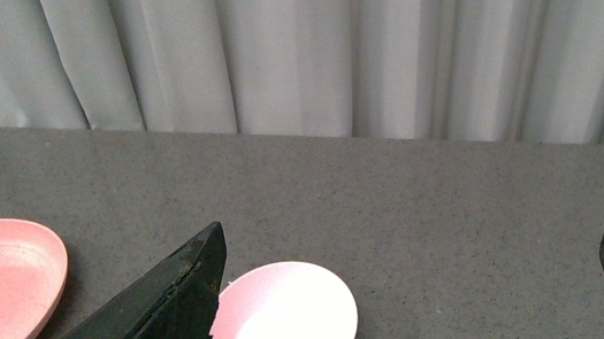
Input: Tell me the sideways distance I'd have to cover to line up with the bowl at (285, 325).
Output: Left: 8.1 centimetres.
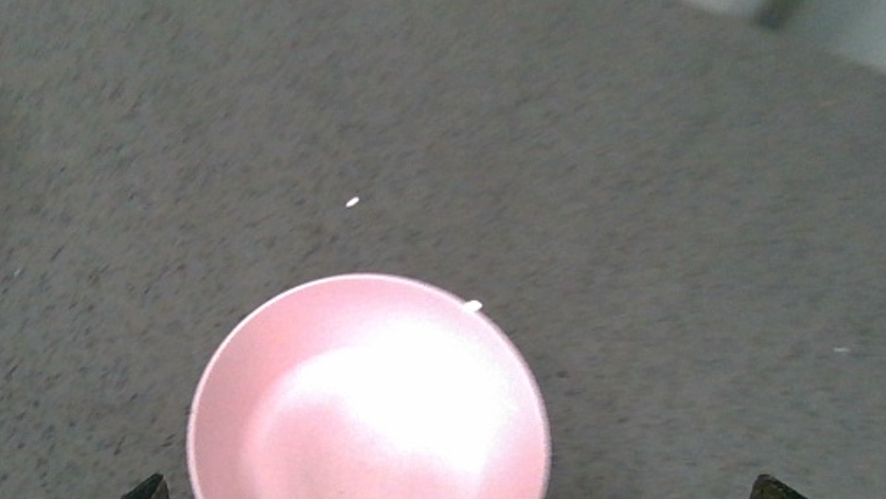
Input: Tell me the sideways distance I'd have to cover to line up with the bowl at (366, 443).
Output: Left: 1.7 centimetres.
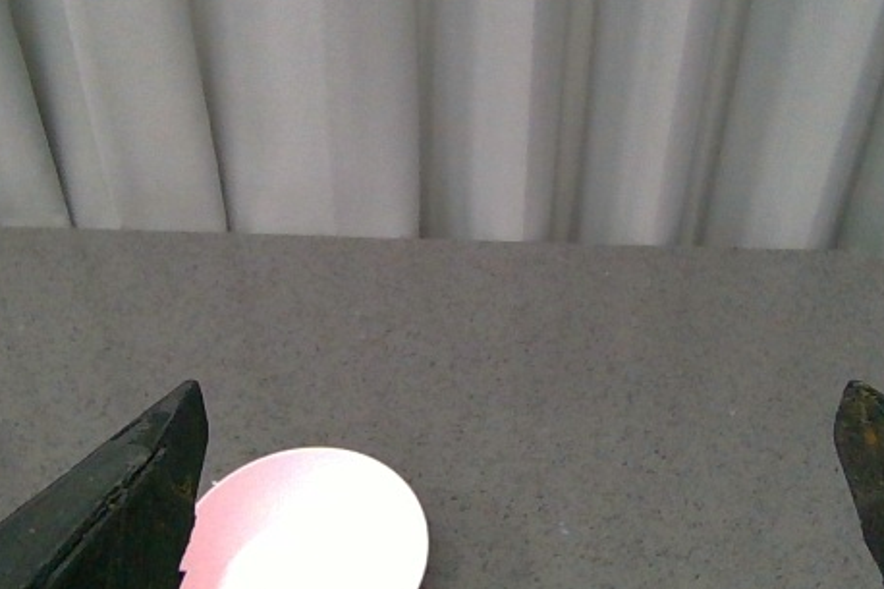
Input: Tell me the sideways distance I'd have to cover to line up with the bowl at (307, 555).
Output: Left: 8.1 centimetres.
